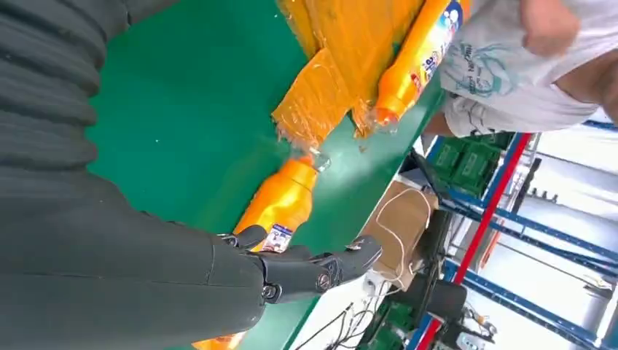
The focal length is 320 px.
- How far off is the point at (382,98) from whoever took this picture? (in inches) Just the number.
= 22.1
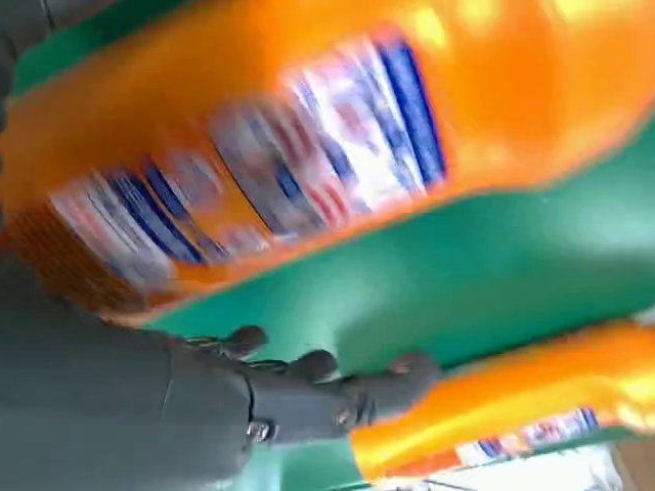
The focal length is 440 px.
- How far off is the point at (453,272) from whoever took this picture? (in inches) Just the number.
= 10.7
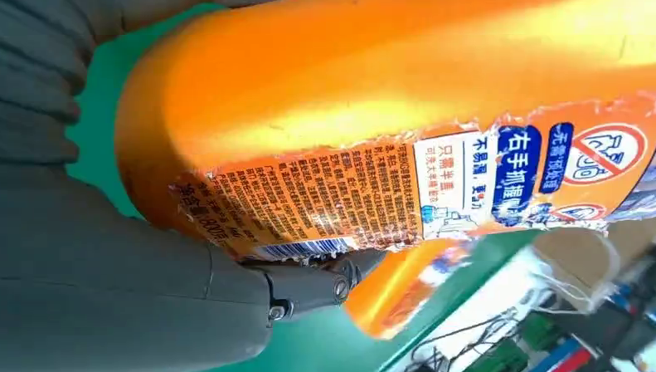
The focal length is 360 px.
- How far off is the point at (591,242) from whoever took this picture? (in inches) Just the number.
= 25.6
